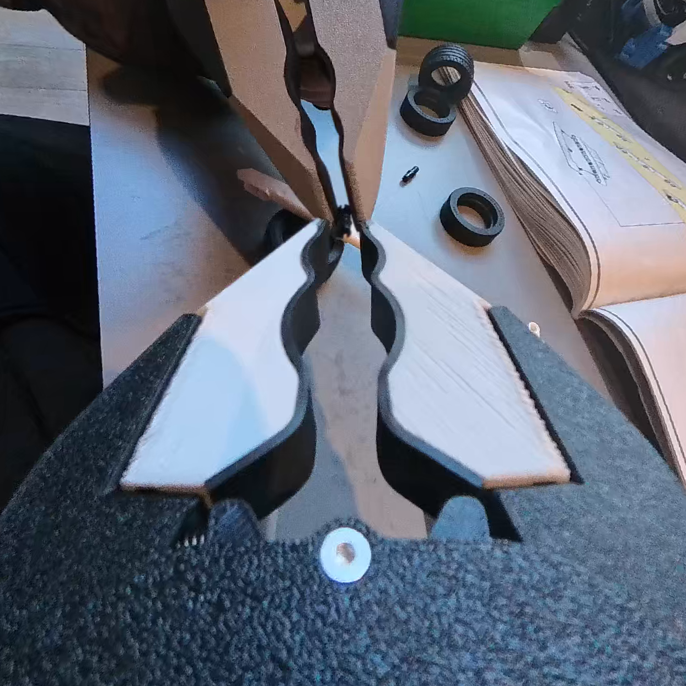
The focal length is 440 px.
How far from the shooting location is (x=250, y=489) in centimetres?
7.1

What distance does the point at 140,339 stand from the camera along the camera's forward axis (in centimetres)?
21.2

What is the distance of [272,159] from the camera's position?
152 millimetres

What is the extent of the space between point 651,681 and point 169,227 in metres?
0.245

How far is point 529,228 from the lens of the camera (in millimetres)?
312

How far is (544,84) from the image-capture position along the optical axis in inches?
15.14

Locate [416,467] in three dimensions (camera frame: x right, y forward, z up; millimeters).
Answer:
(12, 74, -19)

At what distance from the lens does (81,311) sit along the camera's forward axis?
324 millimetres

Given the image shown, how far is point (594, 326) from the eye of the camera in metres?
0.297

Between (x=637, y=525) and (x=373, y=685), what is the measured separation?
0.040 m

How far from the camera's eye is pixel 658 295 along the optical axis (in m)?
0.312

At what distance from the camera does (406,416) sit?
0.249 ft

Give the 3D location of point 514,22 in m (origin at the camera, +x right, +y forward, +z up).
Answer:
(0.167, 0.383, 0.311)

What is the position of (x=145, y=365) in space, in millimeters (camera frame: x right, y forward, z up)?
(-36, 84, -3)

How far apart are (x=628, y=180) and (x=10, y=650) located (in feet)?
1.309

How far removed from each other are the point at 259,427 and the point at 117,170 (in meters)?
0.230

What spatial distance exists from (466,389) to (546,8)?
0.472m
